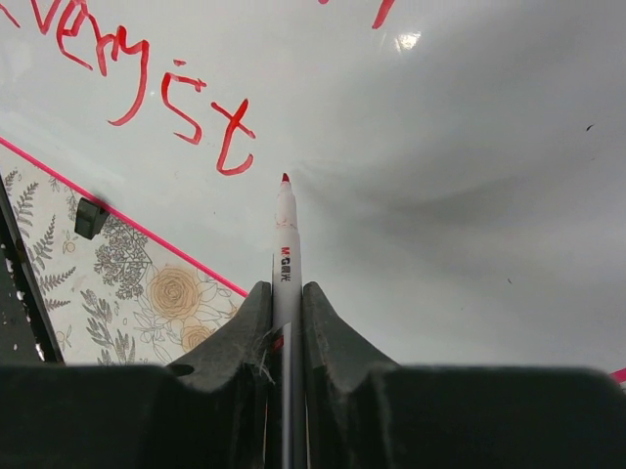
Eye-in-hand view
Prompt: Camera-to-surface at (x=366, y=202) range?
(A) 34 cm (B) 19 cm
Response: (B) 19 cm

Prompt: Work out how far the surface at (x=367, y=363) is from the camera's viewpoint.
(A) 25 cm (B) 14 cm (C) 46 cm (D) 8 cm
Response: (D) 8 cm

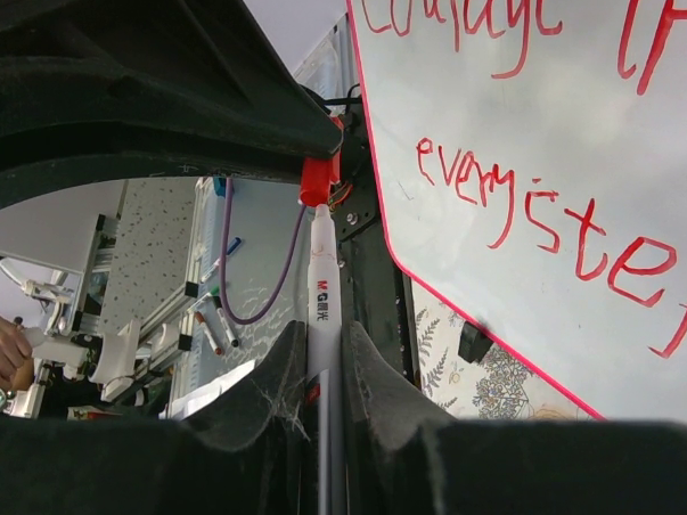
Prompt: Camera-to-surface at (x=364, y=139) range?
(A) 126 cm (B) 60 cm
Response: (B) 60 cm

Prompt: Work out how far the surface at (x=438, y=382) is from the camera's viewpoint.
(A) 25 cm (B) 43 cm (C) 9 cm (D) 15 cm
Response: (B) 43 cm

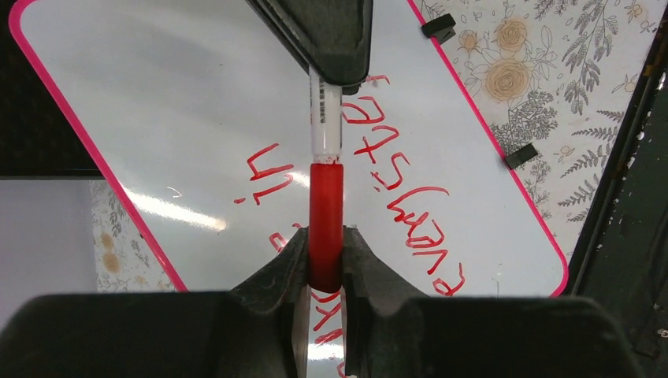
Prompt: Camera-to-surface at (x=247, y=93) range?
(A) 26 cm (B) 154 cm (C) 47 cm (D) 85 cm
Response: (A) 26 cm

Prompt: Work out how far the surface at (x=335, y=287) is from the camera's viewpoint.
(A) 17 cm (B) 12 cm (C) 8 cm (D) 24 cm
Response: (B) 12 cm

